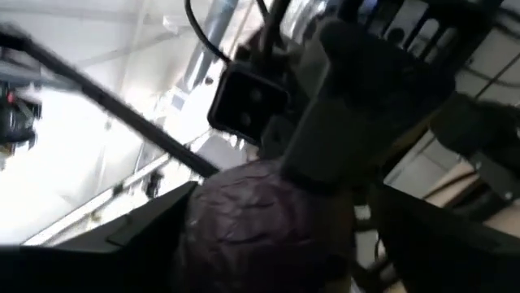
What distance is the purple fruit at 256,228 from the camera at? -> 2.7 inches.
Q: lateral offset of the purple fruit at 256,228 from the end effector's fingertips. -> 0.5 inches to the left.
